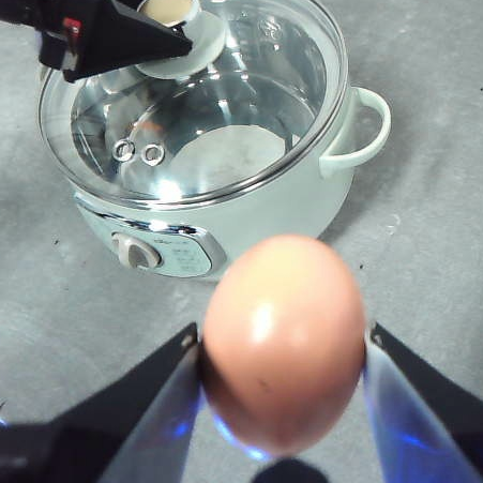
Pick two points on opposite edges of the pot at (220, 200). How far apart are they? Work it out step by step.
Real size ≈ 23.5 cm
Edge pixels: (78, 208), (345, 45)
Size in pixels = √((345 − 78)² + (208 − 45)²) = 313 px
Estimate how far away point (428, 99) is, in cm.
51.2
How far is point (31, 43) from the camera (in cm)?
65.0
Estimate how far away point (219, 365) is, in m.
0.112
